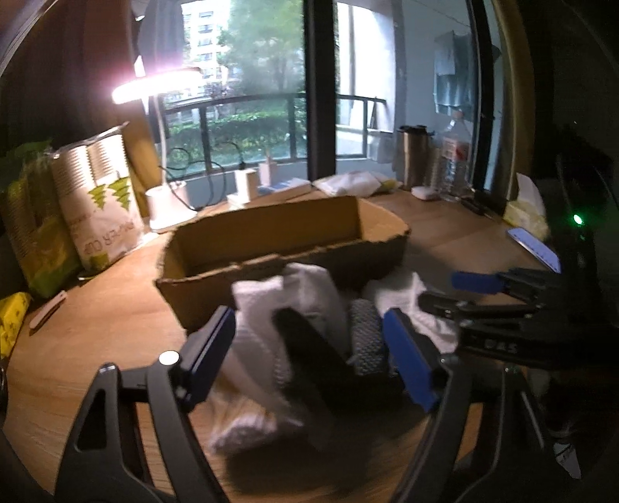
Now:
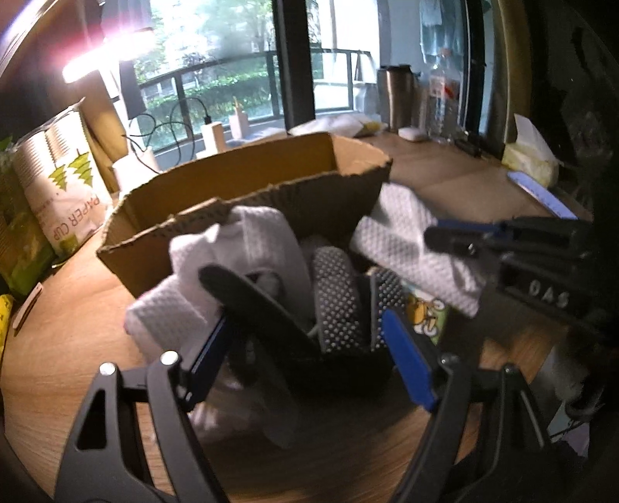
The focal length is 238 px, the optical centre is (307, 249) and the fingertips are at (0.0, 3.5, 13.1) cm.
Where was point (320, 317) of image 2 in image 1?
[356, 350]
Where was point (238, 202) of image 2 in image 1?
[292, 259]
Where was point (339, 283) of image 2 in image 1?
[370, 327]
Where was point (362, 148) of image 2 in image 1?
[384, 215]
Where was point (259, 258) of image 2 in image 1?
[310, 305]
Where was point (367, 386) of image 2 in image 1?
[386, 403]
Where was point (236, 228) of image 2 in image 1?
[290, 280]
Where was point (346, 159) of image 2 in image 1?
[370, 221]
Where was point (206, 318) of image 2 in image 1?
[268, 347]
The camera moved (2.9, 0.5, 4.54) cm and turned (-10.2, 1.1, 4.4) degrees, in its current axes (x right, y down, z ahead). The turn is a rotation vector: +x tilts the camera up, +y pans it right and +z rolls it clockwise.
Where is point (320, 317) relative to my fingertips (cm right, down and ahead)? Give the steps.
Match in image 1: (356, 350)
Lens distortion: too large to triangulate
Depth ~ 11.7 cm
Right of the camera = (x - centre x) * depth / focal length = (320 - 307) * 11.7 / 238 = 0.6 cm
Down from the camera = (y - centre y) * depth / focal length = (317 - 249) * 11.7 / 238 = 3.3 cm
Offset = (right, down, depth) - fingertips = (0.6, 3.3, 11.7) - (0.0, 3.5, 13.1) = (0.6, -0.2, -1.4) cm
Is that point where the fingertips would close? yes
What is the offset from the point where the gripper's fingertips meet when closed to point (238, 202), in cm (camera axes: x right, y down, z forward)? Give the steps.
Match in image 1: (292, 259)
Lens distortion: too large to triangulate
Depth ~ 15.1 cm
Right of the camera ~ -4.6 cm
Down from the camera ~ -3.1 cm
Offset = (right, down, depth) - fingertips = (-4.6, -3.1, 15.1) - (0.0, 3.5, 13.1) = (-4.6, -6.6, 2.0) cm
Is that point where the fingertips would close? no
